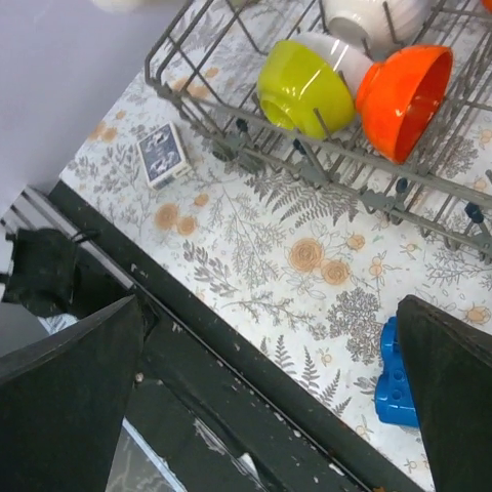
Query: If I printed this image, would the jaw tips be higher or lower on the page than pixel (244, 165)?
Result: In the image, the jaw tips appear lower than pixel (244, 165).
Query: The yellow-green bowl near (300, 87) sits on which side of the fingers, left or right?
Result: The answer is right.
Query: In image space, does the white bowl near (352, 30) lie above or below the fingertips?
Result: The white bowl near (352, 30) appears above the fingertips in the 2D image.
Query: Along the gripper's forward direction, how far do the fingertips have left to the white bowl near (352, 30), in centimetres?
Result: Estimated 38.2 centimetres.
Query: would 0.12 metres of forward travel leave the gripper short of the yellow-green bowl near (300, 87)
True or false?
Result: true
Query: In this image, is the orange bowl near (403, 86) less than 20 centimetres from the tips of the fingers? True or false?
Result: false
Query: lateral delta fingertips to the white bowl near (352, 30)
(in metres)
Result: From here, 0.084 metres right.
